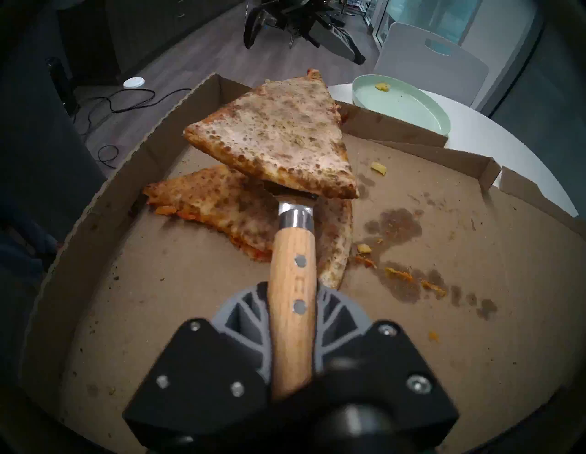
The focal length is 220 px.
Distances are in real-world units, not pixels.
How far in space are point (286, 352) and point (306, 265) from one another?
37mm

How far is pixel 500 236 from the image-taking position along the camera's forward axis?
250mm

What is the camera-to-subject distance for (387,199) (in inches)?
9.94

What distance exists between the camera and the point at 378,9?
293.2 centimetres

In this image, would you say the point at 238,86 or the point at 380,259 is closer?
the point at 380,259

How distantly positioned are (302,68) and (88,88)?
6.453ft

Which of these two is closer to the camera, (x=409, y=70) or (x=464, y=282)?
(x=464, y=282)

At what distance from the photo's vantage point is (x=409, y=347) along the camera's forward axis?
6.3 centimetres

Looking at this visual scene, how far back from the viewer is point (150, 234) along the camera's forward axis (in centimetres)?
19.1

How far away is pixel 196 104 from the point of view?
0.249 meters

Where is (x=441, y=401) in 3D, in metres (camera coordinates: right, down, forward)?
(0.038, 0.045, 0.044)

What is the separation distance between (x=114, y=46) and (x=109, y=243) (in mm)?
2078

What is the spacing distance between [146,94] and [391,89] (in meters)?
1.840

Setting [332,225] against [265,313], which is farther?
[332,225]

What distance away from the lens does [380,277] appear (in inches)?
7.84

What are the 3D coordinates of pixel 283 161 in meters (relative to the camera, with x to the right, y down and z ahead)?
(-0.004, -0.041, 0.148)

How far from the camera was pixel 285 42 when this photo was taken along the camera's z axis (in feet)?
7.732
